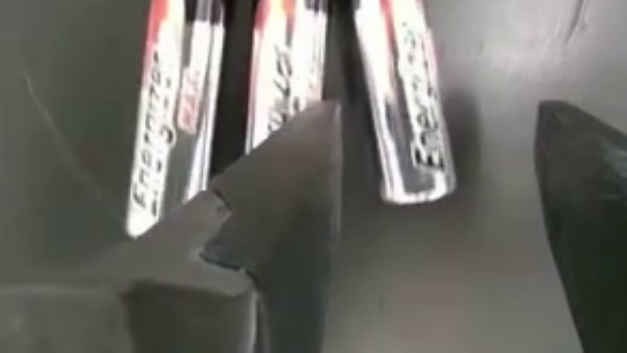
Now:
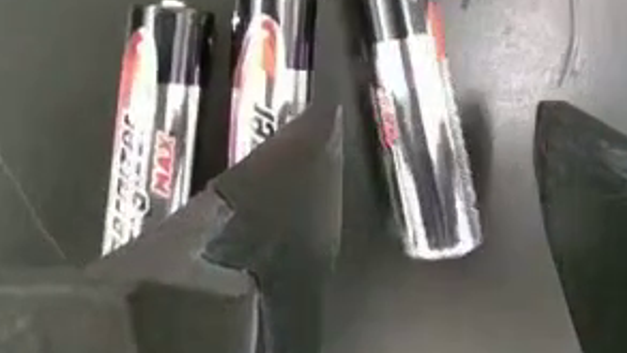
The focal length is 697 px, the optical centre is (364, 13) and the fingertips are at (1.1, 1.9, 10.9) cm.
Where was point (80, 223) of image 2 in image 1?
[112, 154]
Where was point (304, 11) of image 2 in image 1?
out of view
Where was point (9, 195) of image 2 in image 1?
[43, 128]
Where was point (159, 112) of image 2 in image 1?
[186, 49]
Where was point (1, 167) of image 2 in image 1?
[33, 103]
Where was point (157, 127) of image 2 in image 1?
[183, 63]
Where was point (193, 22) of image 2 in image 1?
out of view
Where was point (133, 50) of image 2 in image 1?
out of view
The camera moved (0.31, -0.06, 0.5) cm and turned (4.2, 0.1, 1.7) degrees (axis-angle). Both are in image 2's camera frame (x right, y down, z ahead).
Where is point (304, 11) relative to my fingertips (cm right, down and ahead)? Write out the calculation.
In image 1: out of view, so can't triangulate
Depth ~ 11.9 cm
Right of the camera = (x - centre x) * depth / focal length = (304 - 364) * 11.9 / 697 = -1.0 cm
Down from the camera = (y - centre y) * depth / focal length = (11 - 13) * 11.9 / 697 = 0.0 cm
Offset = (right, down, depth) - fingertips = (-1.0, 0.0, 11.9) - (1.1, 1.9, 10.9) = (-2.1, -1.9, 1.0) cm
Between the fingers? no
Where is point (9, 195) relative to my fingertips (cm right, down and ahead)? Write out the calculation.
In image 1: (43, 128)
Lens distortion: small
Corrected for the turn = (43, 128) rotated by (-4.2, -0.1, -1.7) degrees = (41, 191)
Parallax in x = 41 - 9 = 32 px
Pixels from centre = 41 - 364 = -323 px
Depth = (focal length * move right - pixels from centre * move ahead) / parallax = (697 * 0.31 - (-323) * 0.5) / 32 = (216.07 - (-161.5)) / 32 = 377.57 / 32 = 11.8 cm
Right of the camera = (x - centre x) * depth / focal length = (9 - 364) * 11.8 / 697 = -6.0 cm
Down from the camera = (y - centre y) * depth / focal length = (195 - 13) * 11.8 / 697 = 3.1 cm
Offset = (right, down, depth) - fingertips = (-6.0, 3.1, 11.8) - (1.1, 1.9, 10.9) = (-7.1, 1.2, 0.9) cm
Between the fingers? no
